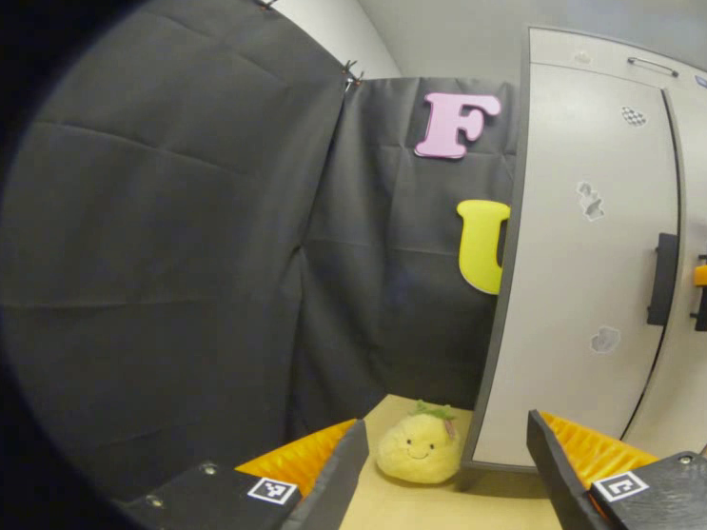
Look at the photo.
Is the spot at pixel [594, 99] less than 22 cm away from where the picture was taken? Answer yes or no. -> no
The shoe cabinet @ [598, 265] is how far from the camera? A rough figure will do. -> 34 cm
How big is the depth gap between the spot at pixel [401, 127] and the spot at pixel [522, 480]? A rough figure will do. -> 57 cm
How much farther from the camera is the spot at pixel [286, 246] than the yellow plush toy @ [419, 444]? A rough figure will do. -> 52 cm
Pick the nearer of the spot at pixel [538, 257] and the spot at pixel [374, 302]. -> the spot at pixel [538, 257]
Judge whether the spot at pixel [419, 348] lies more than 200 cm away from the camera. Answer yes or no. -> no
